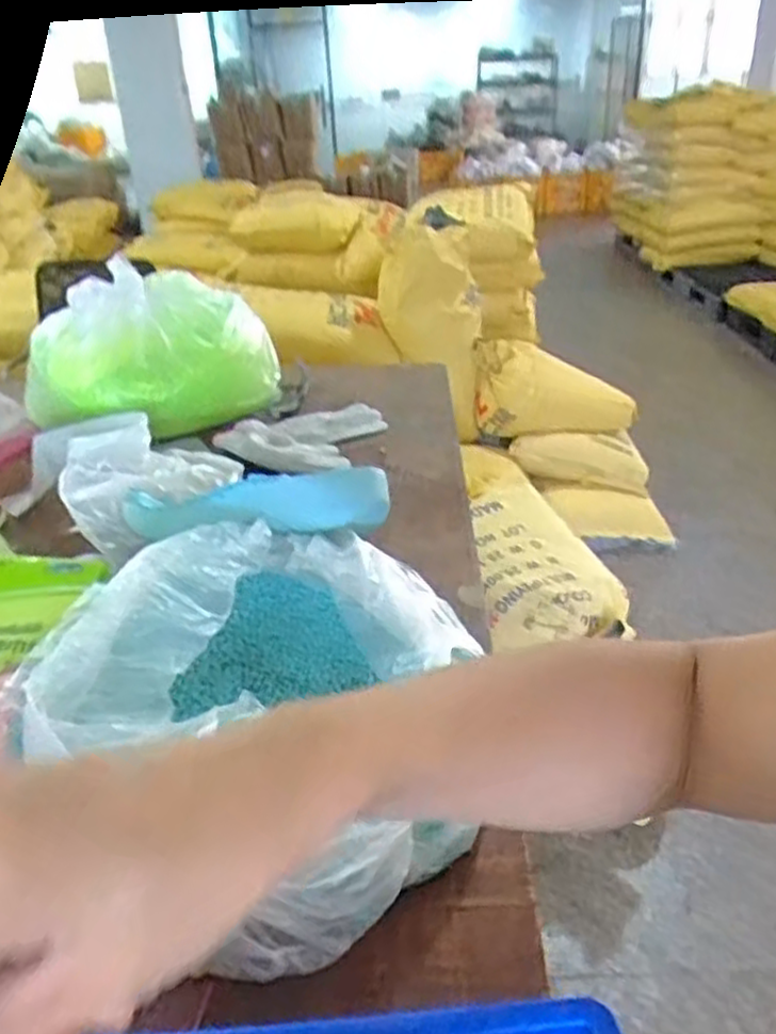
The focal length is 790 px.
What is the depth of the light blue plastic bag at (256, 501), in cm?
73.6
